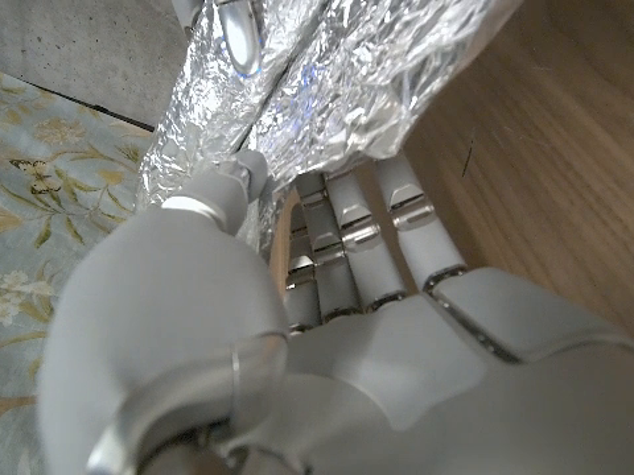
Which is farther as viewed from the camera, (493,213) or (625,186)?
(493,213)

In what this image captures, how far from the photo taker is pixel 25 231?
16.37 inches

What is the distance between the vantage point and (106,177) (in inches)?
21.70

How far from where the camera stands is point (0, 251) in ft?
1.25

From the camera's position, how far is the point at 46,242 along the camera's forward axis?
42.4 cm

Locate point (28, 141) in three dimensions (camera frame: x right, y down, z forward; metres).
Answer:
(-0.520, -0.158, 0.509)

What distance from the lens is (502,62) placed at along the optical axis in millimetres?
239

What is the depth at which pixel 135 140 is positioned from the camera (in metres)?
0.65

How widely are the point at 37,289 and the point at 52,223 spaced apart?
0.12m

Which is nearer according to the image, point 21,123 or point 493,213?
point 493,213

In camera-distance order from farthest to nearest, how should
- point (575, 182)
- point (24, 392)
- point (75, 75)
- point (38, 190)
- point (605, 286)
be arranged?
point (75, 75) > point (38, 190) > point (24, 392) > point (575, 182) > point (605, 286)

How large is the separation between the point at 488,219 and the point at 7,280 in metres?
0.55

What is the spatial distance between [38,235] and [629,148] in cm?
63.8

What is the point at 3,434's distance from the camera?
284 millimetres

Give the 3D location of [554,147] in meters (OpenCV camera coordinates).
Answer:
(0.147, -0.052, 0.193)

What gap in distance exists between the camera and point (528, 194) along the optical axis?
0.20m

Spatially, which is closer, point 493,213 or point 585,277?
point 585,277

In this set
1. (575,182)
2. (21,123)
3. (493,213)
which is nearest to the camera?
(575,182)

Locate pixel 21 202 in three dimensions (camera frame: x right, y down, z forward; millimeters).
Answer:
(-461, -50, 439)

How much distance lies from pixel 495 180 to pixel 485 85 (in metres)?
0.08

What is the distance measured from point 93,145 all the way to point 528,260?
0.73 meters

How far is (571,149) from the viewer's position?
7.29 inches

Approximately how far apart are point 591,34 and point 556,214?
0.353 ft
